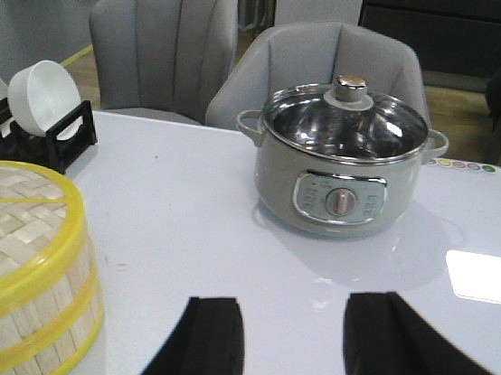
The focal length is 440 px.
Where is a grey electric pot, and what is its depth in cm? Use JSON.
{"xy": [316, 178], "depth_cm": 56.5}
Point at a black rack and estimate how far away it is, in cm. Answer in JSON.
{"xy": [51, 153], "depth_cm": 66.6}
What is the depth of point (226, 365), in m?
0.09
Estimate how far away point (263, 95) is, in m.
0.97
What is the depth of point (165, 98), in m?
1.55
